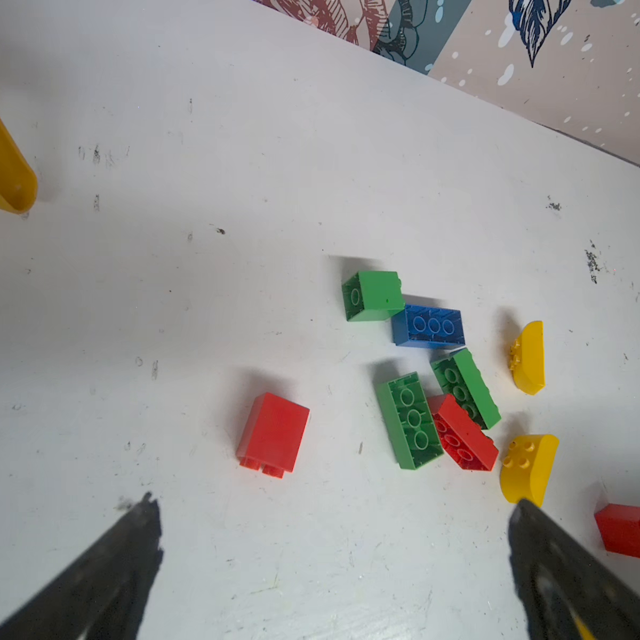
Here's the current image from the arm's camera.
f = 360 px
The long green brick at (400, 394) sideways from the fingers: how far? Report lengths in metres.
0.054 to the right
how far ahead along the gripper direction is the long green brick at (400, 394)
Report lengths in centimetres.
16.5
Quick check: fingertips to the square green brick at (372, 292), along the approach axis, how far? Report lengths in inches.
8.0
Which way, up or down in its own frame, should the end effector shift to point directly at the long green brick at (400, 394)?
down
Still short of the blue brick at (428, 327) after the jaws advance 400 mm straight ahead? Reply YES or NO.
NO
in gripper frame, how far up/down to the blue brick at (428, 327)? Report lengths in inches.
2.6 down
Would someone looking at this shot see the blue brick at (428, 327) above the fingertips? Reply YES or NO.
YES
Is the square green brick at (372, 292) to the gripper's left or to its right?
right
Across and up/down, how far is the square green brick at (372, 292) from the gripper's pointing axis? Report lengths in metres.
0.032 to the right and 0.028 down
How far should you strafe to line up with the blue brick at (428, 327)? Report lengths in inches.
3.3 to the right
